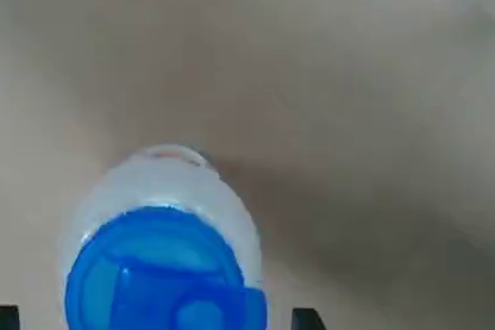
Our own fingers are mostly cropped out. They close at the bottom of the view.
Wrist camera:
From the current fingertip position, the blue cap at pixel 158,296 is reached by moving 0.1 cm to the right, 1.1 cm up and 0.9 cm back.
